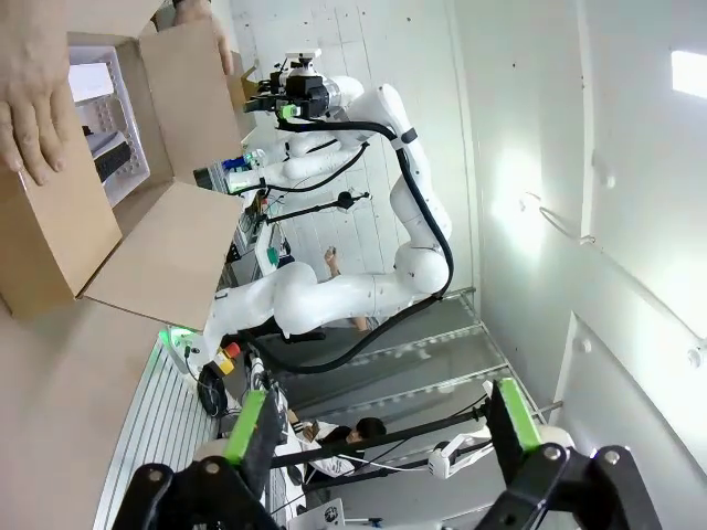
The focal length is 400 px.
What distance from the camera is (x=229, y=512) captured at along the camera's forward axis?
0.082 metres

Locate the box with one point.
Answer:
[106, 221]

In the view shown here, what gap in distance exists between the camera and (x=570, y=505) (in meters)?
0.087

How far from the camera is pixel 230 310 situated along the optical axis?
93.7 centimetres
